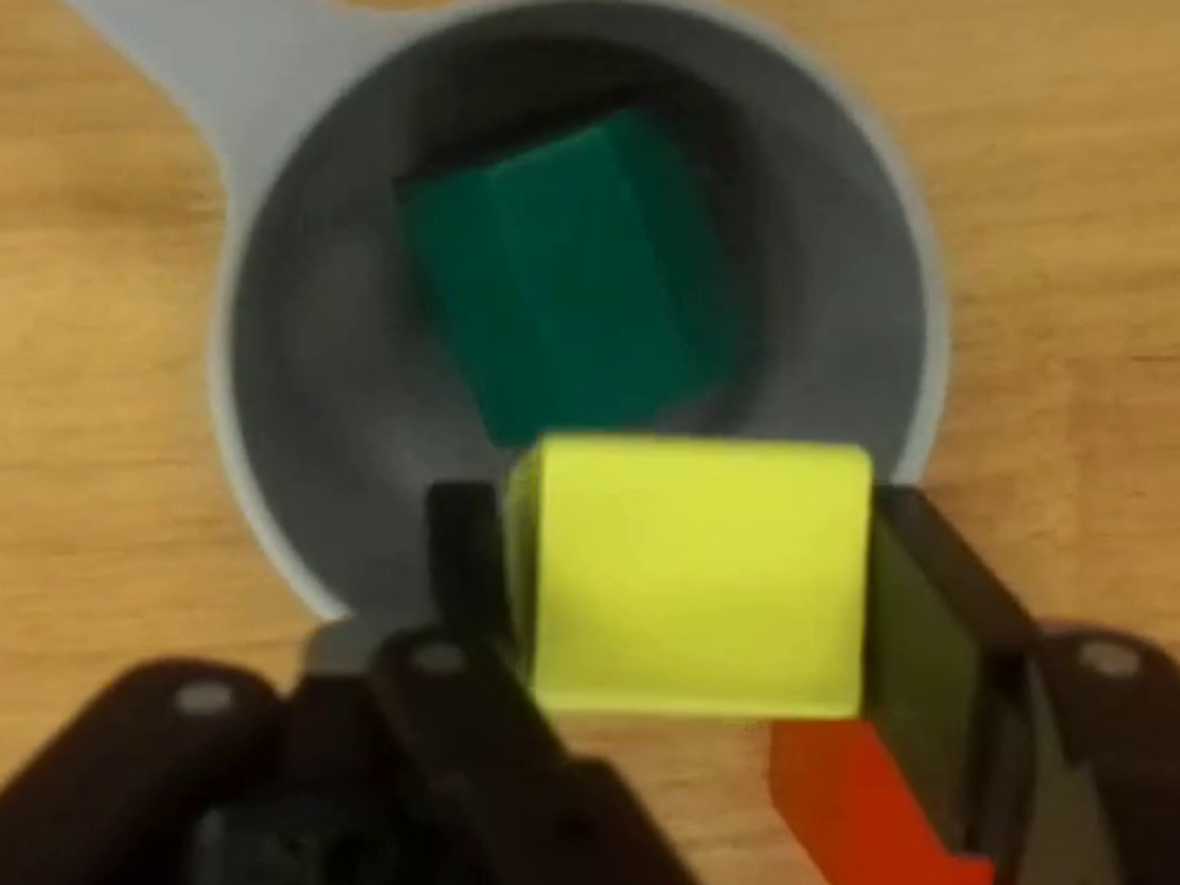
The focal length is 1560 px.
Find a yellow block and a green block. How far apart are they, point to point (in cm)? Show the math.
Yellow block: at (681, 539), depth ≈ 15.8 cm
Green block: at (566, 252), depth ≈ 19.6 cm
Difference in the image plane ≈ 3.4 cm
Depth difference = 19.6 − 15.8 = 3.8 cm
Total distance = √(difference in the image plane² + depth difference²) = √(3.4² + 3.8²) = 5.1 cm
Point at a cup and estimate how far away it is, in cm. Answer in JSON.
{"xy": [330, 92], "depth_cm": 17.3}
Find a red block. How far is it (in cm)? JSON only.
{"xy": [840, 794], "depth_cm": 22.1}
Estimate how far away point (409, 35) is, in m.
0.173
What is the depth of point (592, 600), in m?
0.158
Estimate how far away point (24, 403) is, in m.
0.236
